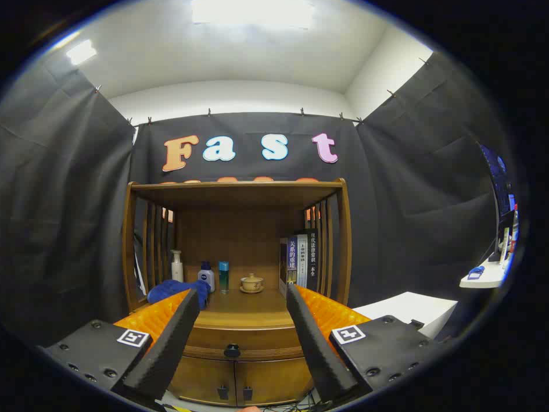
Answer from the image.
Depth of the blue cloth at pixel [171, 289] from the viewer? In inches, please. About 17.5 inches.
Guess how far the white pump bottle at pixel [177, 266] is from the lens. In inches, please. About 23.6 inches.
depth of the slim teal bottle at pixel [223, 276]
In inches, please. About 24.7 inches.
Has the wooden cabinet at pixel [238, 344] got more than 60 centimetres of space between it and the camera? No.
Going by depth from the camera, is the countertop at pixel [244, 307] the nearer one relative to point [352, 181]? Yes.
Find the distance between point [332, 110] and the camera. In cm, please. About 242.3 centimetres.
